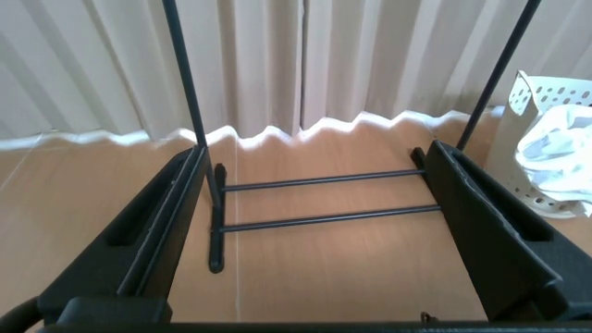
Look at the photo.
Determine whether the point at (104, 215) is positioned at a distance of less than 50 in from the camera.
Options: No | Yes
Yes
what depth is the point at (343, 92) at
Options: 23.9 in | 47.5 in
47.5 in
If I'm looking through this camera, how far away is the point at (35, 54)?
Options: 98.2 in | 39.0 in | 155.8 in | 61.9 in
39.0 in
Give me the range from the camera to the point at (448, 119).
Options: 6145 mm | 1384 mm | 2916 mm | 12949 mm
1384 mm
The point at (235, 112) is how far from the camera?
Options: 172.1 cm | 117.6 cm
117.6 cm
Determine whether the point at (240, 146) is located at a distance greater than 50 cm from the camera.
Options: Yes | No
Yes
